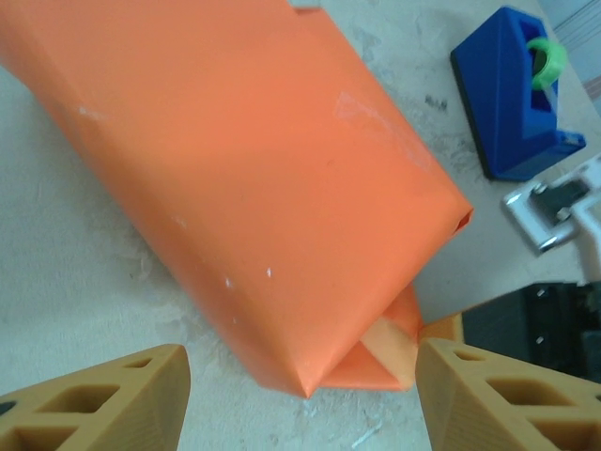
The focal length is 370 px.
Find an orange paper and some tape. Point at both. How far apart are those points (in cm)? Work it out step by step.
Orange paper: pixel (232, 121), depth ≈ 16.7 cm
Tape: pixel (549, 54), depth ≈ 32.4 cm
Gap across the image ≈ 27.7 cm
Depth gap = 32.4 - 16.7 = 15.7 cm
Distance = sqrt(gap across the image^2 + depth gap^2) = sqrt(27.7^2 + 15.7^2) = 31.8 cm
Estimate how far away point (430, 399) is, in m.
0.086
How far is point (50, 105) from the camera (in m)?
0.152
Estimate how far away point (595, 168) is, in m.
0.191
